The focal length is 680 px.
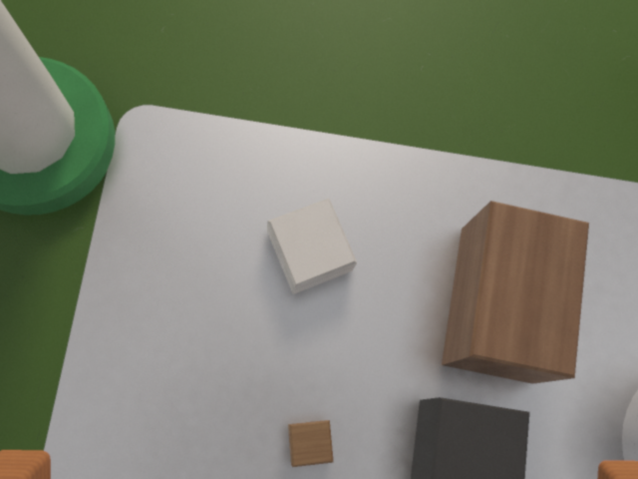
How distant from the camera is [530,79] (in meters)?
0.444

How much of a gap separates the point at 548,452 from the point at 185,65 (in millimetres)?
316

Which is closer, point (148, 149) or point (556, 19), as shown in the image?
point (148, 149)

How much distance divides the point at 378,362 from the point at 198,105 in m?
0.189

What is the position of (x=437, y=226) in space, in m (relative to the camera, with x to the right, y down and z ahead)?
(0.072, -0.008, 0.412)

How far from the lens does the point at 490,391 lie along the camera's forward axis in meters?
0.389

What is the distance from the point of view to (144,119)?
414mm

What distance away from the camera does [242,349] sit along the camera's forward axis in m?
0.384

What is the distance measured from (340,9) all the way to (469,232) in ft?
0.564

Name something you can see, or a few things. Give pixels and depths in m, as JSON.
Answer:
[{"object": "block", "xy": [310, 443], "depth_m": 0.354}, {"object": "cube", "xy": [469, 441], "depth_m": 0.335}]

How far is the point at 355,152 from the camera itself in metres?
0.420

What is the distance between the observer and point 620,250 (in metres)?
0.418

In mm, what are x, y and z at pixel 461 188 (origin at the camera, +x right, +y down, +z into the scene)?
(88, -32, 420)

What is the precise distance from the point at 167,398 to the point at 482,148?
242 millimetres

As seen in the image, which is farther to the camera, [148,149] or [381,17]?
[381,17]

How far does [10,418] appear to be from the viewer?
0.366 m

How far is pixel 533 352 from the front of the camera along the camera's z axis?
0.338m
